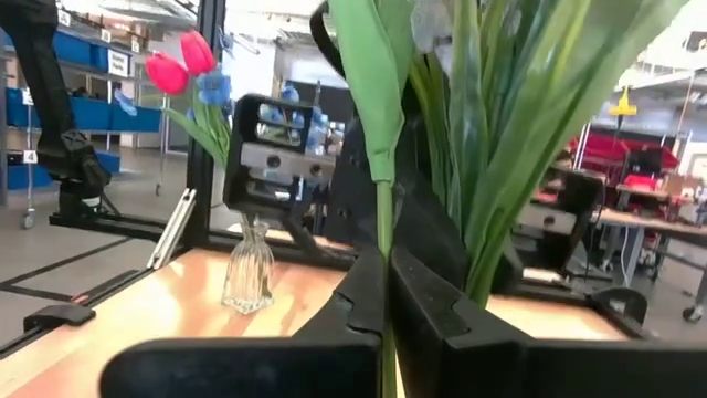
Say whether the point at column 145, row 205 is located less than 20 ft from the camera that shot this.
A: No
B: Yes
B: Yes
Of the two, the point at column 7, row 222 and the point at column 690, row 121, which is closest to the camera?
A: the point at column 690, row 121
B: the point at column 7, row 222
B: the point at column 7, row 222
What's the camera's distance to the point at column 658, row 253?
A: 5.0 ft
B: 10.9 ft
B: 10.9 ft
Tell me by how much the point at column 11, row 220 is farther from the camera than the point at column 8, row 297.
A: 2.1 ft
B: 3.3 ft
B: 3.3 ft
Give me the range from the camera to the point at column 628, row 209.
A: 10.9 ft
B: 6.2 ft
A: 10.9 ft
